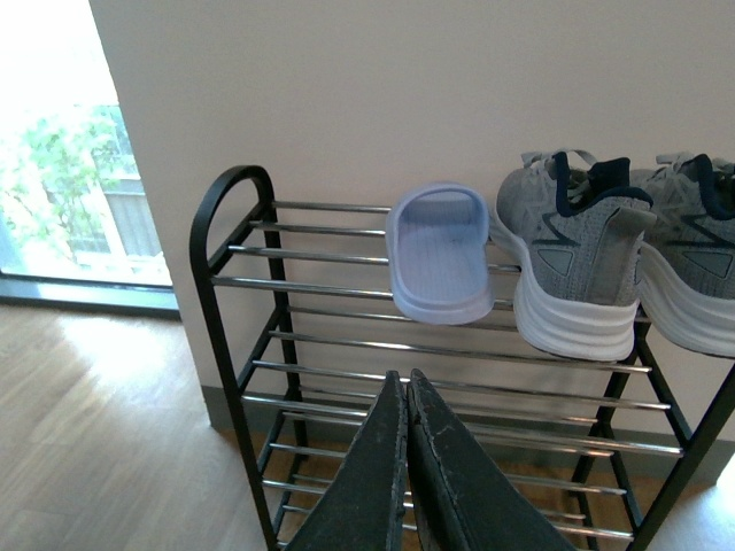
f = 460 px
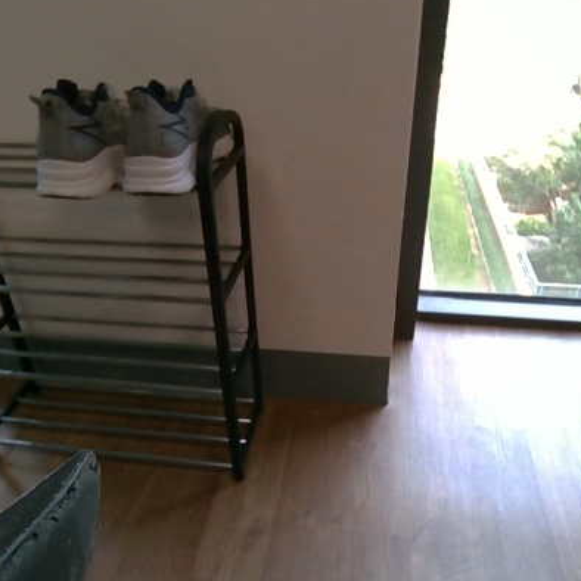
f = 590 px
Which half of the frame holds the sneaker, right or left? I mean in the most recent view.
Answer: Left.
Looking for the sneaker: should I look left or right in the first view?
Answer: Right.
